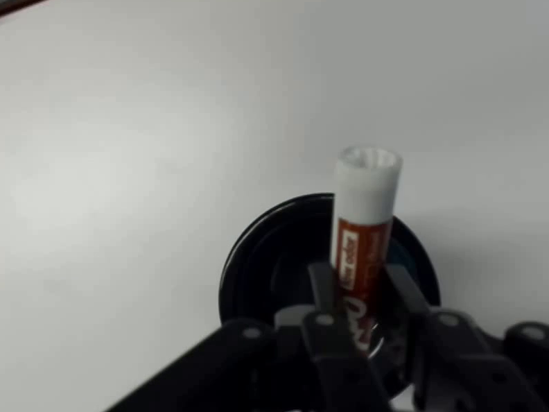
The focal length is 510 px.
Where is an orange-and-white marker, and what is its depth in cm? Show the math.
Position in the image: (369, 165)
Opposite edges: (331, 243), (386, 252)
Size in pixels = sqrt((386 - 331)**2 + (252 - 243)**2) = 56 px
True size ~ 1.7 cm
Depth = focal length * true size / size in pixels = 510 * 1.7 / 56 = 15.5 cm
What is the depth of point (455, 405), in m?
0.099
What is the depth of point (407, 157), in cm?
32.0
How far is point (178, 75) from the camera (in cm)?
33.6
